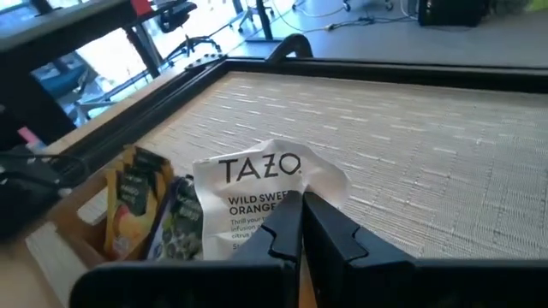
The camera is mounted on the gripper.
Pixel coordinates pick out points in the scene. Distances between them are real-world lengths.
| direct distance the spot at <243, 104>–the spot at <339, 50> | 240.3 cm |
| distance from camera to the spot at <145, 209> | 19.8 cm |
| camera-to-spot at <187, 24> distance | 330.8 cm |
| depth to the spot at <391, 23> | 272.5 cm |
| the spot at <299, 88> camera range | 38.5 cm |
| the spot at <404, 184> depth value | 22.3 cm |
